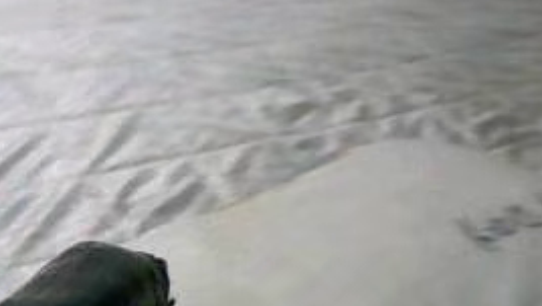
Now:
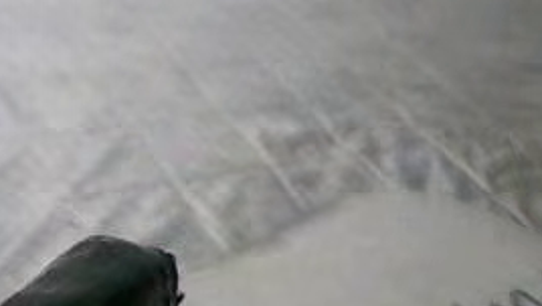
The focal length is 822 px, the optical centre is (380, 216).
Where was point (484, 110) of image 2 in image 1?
[471, 75]
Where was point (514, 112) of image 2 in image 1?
[500, 76]
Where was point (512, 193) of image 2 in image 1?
[504, 149]
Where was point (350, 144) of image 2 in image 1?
[348, 113]
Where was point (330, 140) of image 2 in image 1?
[329, 110]
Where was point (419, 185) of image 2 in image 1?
[416, 136]
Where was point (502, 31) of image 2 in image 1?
[484, 3]
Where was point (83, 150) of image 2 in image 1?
[97, 129]
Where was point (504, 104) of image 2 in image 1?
[490, 69]
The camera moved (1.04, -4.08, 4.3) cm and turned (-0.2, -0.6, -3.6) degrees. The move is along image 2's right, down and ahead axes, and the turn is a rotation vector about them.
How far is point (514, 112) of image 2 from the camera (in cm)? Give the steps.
In image 1: (500, 76)
Lens distortion: small
With the camera's turn undone = (500, 76) rotated by (0.2, 0.6, 3.6) degrees = (518, 81)
Parallax in y = 81 − 112 = -31 px
Pixels from centre = 81 − 216 = -135 px
Depth = (focal length × move down − pixels from centre × move ahead) ÷ parallax = (822 × (-4.08) − (-135) × 4.3) ÷ (-31) = (-3353.76 − (-580.5)) ÷ (-31) = -2773.26 ÷ (-31) = 89.5 cm
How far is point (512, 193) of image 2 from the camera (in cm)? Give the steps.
In image 1: (504, 149)
Lens distortion: small
With the camera's turn undone = (504, 149) rotated by (0.2, 0.6, 3.6) degrees = (517, 154)
Parallax in y = 154 − 193 = -39 px
Pixels from centre = 154 − 216 = -62 px
Depth = (focal length × move down − pixels from centre × move ahead) ÷ parallax = (822 × (-4.08) − (-62) × 4.3) ÷ (-39) = (-3353.76 − (-266.6)) ÷ (-39) = -3087.16 ÷ (-39) = 79.2 cm
